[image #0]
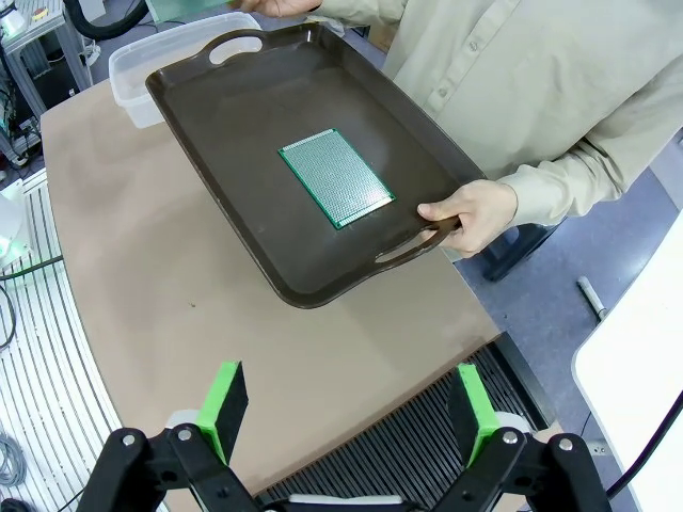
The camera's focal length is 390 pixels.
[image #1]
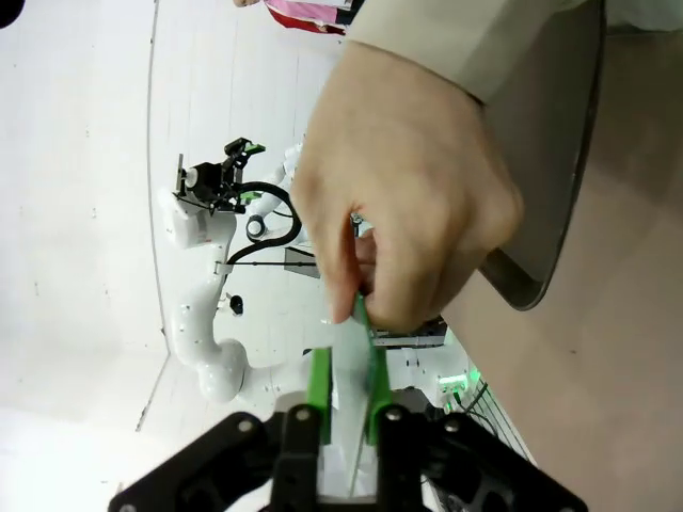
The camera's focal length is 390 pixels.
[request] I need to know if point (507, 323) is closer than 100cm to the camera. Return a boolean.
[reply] true
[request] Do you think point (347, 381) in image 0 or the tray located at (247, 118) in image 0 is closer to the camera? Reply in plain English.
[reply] the tray located at (247, 118) in image 0
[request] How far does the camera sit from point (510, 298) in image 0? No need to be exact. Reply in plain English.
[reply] About 163cm from the camera.
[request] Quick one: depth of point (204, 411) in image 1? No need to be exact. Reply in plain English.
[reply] Looks like 301cm.
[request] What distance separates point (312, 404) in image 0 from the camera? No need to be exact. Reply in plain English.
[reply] It's about 53cm away.
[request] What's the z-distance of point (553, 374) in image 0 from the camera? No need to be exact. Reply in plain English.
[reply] That's 152cm.
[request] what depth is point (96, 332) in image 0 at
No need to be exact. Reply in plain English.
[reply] Point (96, 332) in image 0 sits about 52cm away.
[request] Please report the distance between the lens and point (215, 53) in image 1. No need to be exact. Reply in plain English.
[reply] Approximately 251cm.
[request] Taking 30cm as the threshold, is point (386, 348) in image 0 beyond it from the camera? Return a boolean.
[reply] true
